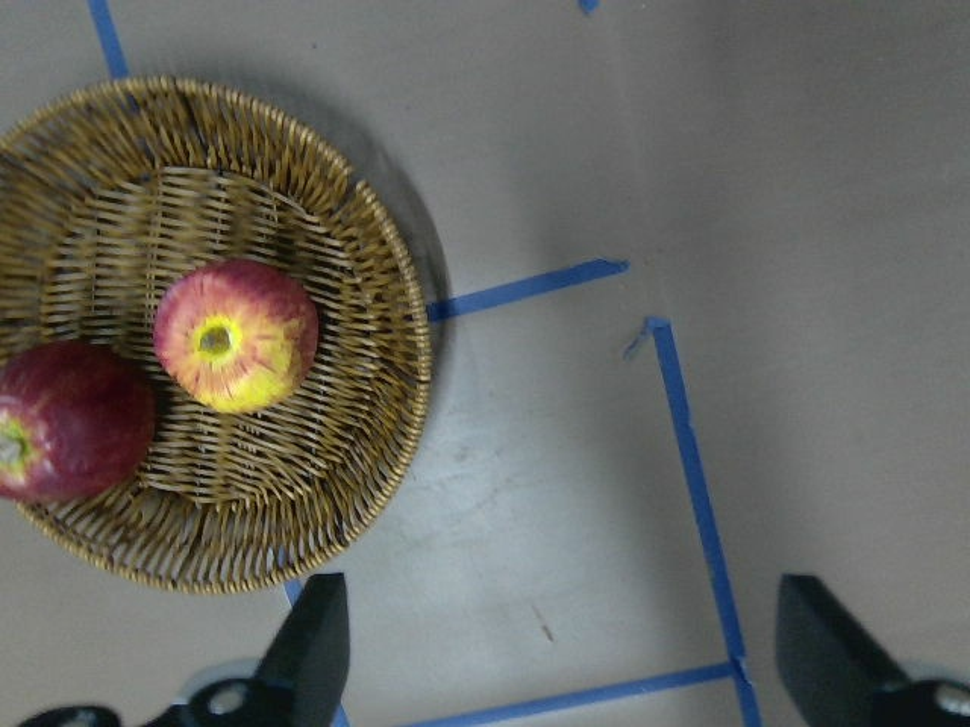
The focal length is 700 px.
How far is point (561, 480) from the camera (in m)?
0.378
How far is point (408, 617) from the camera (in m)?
0.399
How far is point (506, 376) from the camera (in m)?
0.369
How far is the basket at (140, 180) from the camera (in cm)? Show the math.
Physical size ≈ 24.9 cm
Opposite edges: (215, 85), (215, 592)
Size in pixels = 592 - 85 = 507 px
Distance = focal length · physical size / size in pixels = 700 · 24.9 / 507 = 34.4 cm
